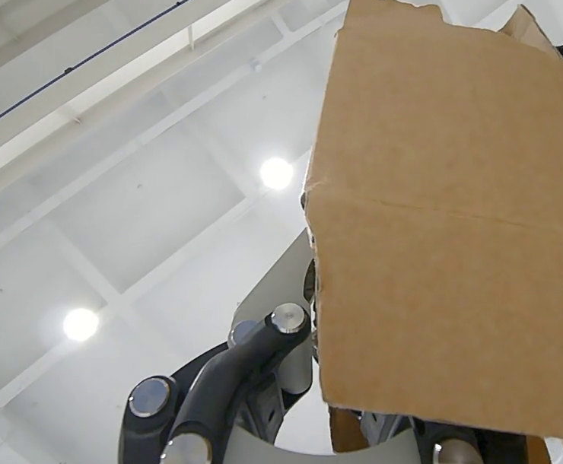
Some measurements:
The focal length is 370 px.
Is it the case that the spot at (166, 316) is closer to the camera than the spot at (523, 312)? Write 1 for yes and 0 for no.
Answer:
0
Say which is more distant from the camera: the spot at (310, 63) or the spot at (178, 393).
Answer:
spot at (310, 63)
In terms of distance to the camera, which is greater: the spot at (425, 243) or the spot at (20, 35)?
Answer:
spot at (20, 35)
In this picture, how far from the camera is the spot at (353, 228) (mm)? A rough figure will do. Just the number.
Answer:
71
